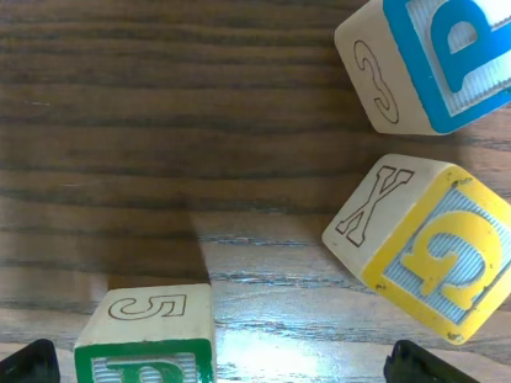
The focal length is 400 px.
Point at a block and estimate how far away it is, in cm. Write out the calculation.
Location: (429, 238)
Endpoints: (389, 298), (480, 183)
Apparent size = √((480 - 389)² + (298 - 183)²) = 147 px
Actual size ≈ 2.9 cm
Distance from the camera = focal length × actual size / apparent size = 400 × 2.9 / 147 = 7.9 cm
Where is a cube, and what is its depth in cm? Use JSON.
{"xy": [445, 57], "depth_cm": 7.3}
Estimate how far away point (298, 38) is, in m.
0.100
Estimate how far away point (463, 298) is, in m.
0.084
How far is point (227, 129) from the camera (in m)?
0.105
